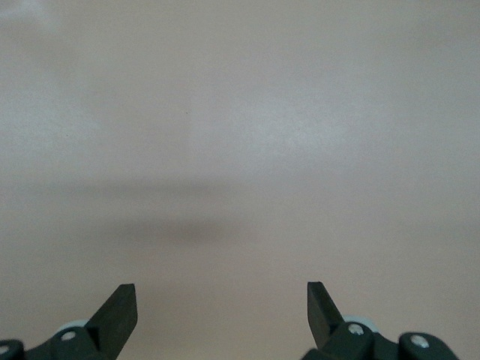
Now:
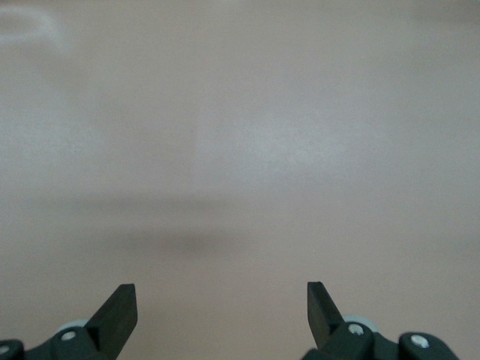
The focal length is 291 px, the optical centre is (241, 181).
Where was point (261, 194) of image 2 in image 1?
[259, 177]
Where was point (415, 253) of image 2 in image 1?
[416, 235]
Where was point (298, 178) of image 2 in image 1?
[296, 160]
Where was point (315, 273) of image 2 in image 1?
[314, 260]
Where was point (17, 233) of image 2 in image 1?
[12, 219]
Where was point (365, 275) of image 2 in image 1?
[365, 258]
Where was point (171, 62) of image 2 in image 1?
[163, 40]
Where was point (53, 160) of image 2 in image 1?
[45, 145]
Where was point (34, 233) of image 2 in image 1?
[28, 219]
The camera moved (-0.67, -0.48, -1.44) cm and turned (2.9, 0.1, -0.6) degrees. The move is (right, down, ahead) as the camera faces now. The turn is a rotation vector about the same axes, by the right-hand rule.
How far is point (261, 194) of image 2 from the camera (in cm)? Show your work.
Same point in image 1: (259, 177)
Lens distortion: small
Corrected for the turn = (259, 177) rotated by (-2.9, -0.1, 0.6) degrees = (258, 192)
Disparity in x = 258 − 261 = -3 px, too small to triangulate
Depth ≈ 59.5 cm
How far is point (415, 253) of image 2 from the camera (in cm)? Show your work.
Same point in image 1: (416, 235)
Lens distortion: small
Corrected for the turn = (416, 235) rotated by (-2.9, -0.1, 0.6) degrees = (417, 252)
Disparity in x = 417 − 415 = 2 px, too small to triangulate
Depth ≈ 60.0 cm
